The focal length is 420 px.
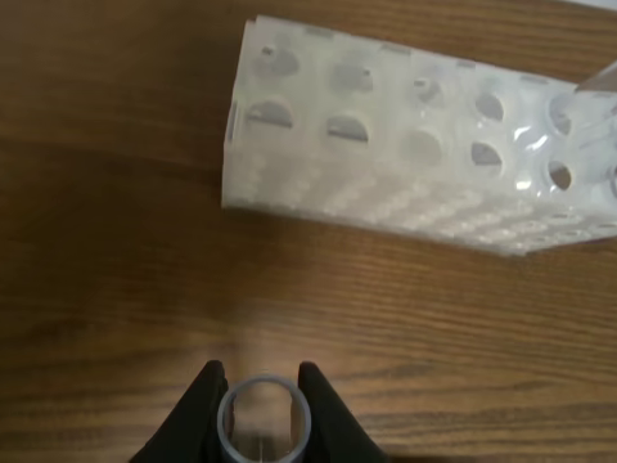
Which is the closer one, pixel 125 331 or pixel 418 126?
pixel 418 126

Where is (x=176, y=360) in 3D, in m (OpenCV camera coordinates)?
(-0.071, 0.069, 0.216)

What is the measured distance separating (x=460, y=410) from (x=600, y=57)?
26.9cm

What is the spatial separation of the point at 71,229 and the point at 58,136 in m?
0.056

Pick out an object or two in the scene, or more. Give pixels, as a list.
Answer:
- clear test tube (265, 422)

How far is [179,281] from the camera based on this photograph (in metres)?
0.225

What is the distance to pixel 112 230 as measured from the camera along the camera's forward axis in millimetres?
221

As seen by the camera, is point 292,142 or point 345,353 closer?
point 292,142

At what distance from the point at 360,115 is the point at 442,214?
76 millimetres

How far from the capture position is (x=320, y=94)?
16.5 centimetres

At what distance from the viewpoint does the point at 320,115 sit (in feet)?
0.540

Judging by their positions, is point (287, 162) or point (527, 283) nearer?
point (287, 162)

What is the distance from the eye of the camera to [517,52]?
30.8 cm

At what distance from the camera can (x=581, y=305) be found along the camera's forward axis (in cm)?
27.9

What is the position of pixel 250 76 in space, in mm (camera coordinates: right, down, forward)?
(-23, -60, 161)

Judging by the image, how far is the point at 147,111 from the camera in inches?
9.44

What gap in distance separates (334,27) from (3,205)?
231 millimetres

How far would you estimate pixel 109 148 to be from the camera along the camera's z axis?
0.230 m
